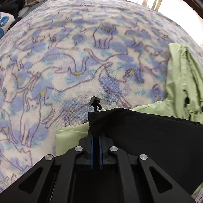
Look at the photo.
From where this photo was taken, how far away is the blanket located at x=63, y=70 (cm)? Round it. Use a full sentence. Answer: The camera sees the blanket located at x=63, y=70 at a depth of 18 centimetres.
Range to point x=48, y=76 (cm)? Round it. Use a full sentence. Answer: Point x=48, y=76 sits 18 centimetres from the camera.
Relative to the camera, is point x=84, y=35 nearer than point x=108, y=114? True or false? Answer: False.
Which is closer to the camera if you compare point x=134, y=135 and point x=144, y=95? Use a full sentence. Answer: Looking at point x=134, y=135 and point x=144, y=95, the camera sits closer to point x=134, y=135.
